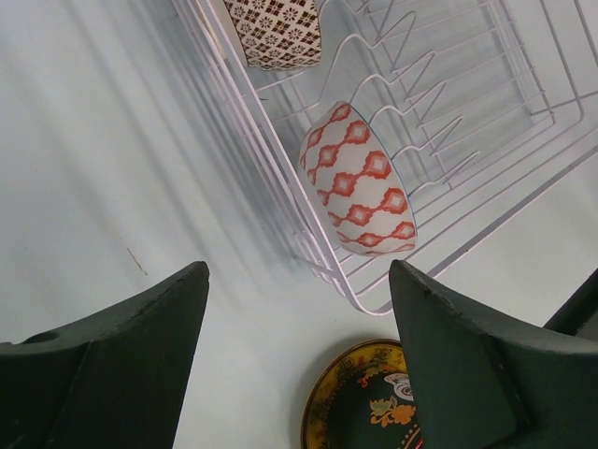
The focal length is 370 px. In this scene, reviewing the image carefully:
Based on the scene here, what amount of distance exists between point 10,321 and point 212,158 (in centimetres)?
18.1

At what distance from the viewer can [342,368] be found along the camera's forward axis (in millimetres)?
316

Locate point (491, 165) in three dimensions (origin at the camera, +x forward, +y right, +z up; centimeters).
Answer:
(44.4, 23.3, 7.6)

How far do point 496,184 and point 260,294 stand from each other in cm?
32.4

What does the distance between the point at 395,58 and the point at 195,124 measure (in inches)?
9.18

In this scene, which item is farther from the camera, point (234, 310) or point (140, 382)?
point (234, 310)

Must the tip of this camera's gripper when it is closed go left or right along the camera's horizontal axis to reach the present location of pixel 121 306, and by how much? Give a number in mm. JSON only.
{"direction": "left", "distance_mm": 46}

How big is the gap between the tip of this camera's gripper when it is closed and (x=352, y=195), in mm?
70

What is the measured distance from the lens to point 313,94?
0.345 metres

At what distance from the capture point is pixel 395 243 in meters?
0.223

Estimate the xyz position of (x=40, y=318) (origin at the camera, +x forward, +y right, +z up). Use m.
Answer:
(0.250, -0.181, -0.063)

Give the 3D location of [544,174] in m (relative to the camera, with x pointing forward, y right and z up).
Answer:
(0.484, 0.324, 0.071)

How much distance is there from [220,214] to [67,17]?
18.3 centimetres

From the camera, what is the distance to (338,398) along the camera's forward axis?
300 mm

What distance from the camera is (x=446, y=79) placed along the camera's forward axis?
0.422 metres

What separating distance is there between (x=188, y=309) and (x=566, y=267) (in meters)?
0.541

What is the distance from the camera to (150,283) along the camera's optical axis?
11.02 inches

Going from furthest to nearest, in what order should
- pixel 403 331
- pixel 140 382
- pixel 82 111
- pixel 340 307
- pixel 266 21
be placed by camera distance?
pixel 340 307, pixel 82 111, pixel 266 21, pixel 403 331, pixel 140 382

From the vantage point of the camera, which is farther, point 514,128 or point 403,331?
point 514,128

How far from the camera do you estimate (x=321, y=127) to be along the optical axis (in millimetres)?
222

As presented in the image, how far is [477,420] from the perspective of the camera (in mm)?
76

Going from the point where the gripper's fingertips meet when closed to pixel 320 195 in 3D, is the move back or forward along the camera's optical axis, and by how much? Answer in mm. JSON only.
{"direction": "forward", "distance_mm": 68}

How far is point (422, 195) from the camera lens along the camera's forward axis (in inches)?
15.48

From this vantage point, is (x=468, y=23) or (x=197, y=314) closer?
(x=197, y=314)

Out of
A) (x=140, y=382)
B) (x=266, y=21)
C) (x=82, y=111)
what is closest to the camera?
(x=140, y=382)

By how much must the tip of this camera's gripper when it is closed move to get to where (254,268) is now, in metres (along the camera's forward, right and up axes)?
(0.165, -0.039, -0.018)

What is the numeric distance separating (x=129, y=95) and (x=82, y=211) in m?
0.096
